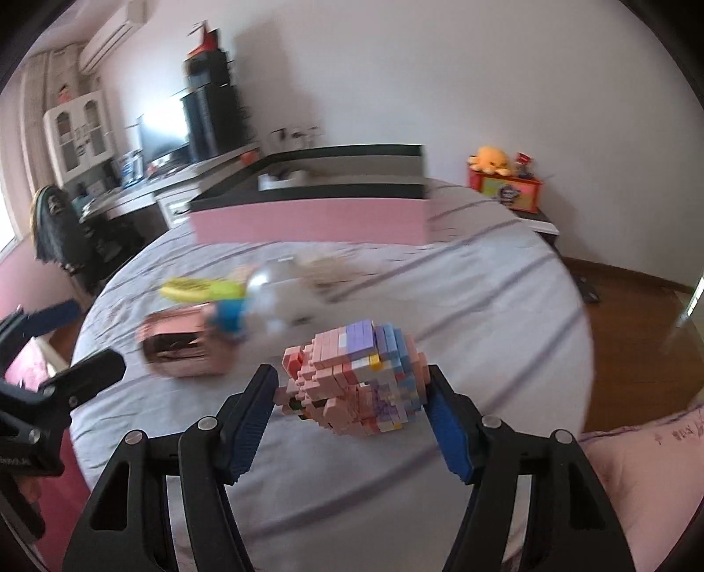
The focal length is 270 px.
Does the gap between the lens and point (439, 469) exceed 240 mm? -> no
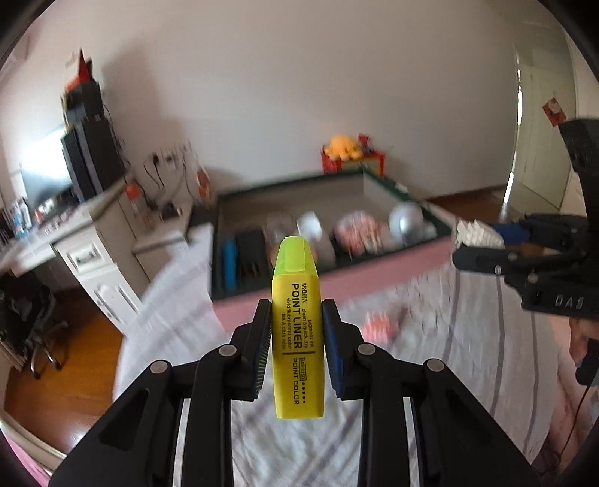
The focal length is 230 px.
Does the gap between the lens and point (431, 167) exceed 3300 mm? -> no
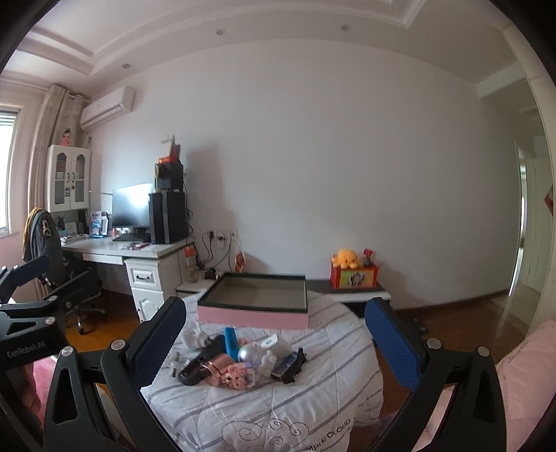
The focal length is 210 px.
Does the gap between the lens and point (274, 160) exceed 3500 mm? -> no
